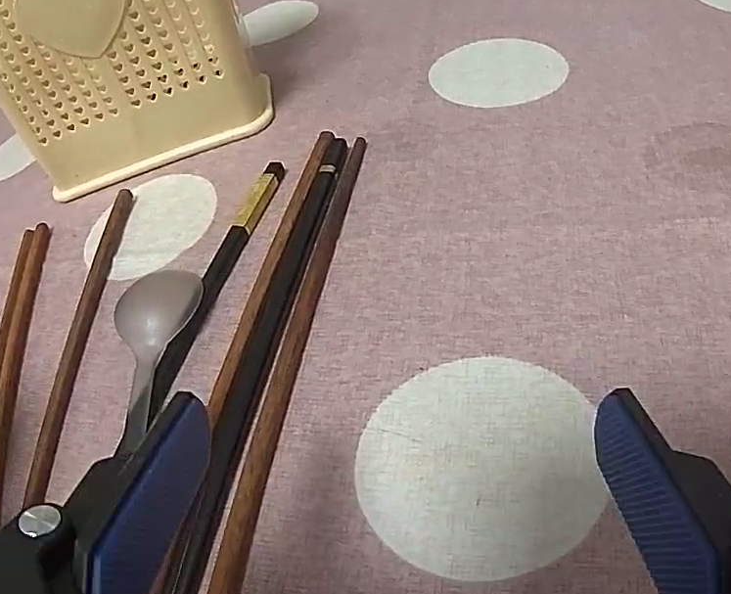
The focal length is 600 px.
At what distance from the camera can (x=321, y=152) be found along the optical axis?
0.26 m

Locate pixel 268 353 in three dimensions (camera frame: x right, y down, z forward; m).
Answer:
(-0.032, 0.019, 0.197)

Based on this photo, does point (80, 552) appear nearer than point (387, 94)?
Yes

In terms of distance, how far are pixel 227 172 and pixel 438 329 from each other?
0.462 ft

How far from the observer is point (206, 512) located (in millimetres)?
165

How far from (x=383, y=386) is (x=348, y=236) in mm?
68

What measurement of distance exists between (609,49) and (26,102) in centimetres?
29.8

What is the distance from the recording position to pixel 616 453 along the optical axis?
0.316 ft

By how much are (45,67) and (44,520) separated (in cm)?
24.2

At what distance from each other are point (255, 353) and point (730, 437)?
14.8 centimetres

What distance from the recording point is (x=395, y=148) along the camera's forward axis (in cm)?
25.7

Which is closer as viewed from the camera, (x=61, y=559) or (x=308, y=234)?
(x=61, y=559)

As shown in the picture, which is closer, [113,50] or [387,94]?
[113,50]

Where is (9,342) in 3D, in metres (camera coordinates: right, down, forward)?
(-0.154, 0.023, 0.228)

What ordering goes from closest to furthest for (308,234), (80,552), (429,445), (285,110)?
(80,552), (429,445), (308,234), (285,110)

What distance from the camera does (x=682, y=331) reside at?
0.17 metres

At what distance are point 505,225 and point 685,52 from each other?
0.16 m

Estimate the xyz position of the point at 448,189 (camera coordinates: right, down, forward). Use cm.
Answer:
(3.3, -4.2, 23.3)

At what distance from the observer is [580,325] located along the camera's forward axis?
0.18m

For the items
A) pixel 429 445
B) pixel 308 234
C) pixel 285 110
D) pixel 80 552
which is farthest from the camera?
pixel 285 110

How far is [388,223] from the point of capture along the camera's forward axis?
0.23 metres

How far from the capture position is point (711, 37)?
0.26 m

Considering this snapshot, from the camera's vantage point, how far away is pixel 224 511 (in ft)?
0.55
